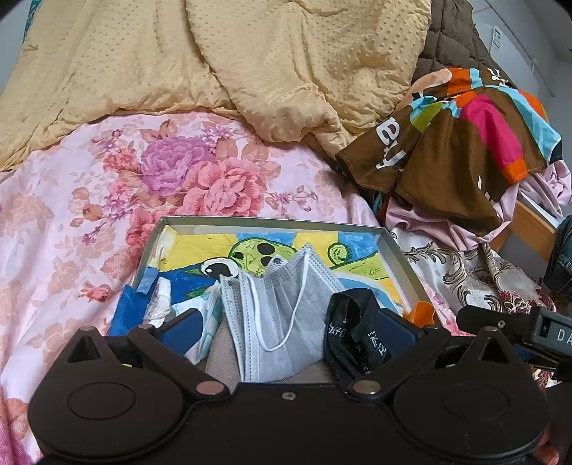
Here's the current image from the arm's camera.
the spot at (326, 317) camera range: 21.8 cm
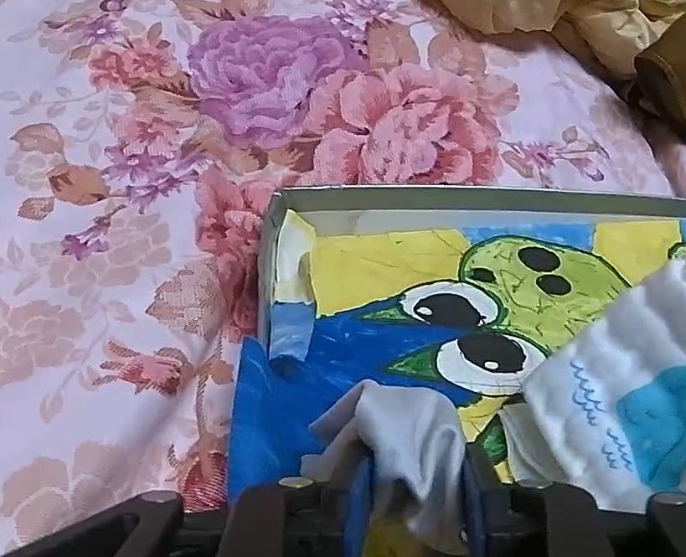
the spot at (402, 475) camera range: 12.9 cm
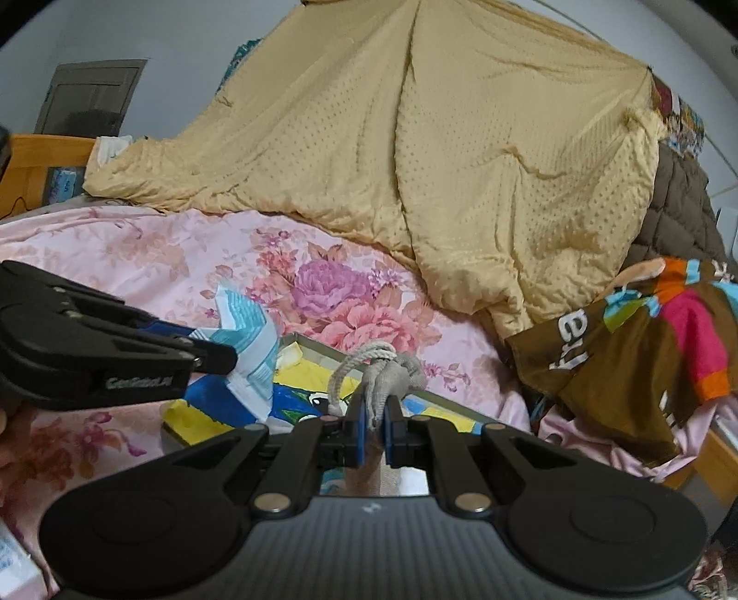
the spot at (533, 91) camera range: 78.3 cm
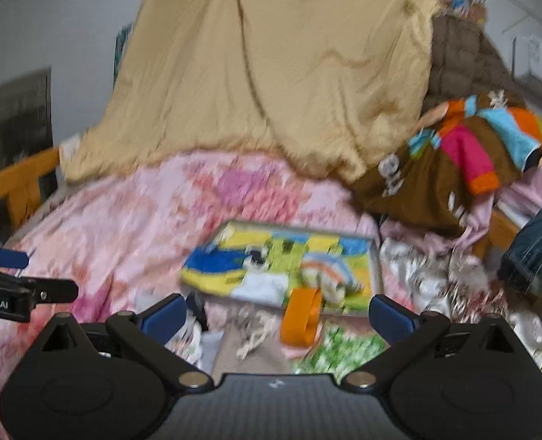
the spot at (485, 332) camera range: 6.4 cm
